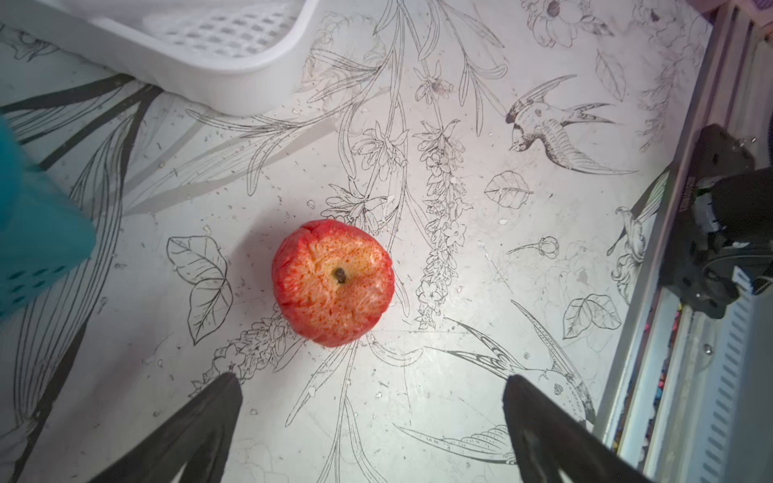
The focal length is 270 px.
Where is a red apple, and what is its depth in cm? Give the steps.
Location: (331, 267)
Endpoints: (295, 231), (369, 330)
Apparent span = sqrt((369 - 295)^2 + (330 - 231)^2) = 124 px
Actual span ≈ 6.1 cm
Distance = focal length * actual span / apparent span = 270 * 6.1 / 124 = 13.3 cm
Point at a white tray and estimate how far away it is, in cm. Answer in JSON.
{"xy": [205, 62], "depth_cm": 13.3}
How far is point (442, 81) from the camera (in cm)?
24.4
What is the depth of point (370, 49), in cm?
23.2
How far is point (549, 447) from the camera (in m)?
0.073
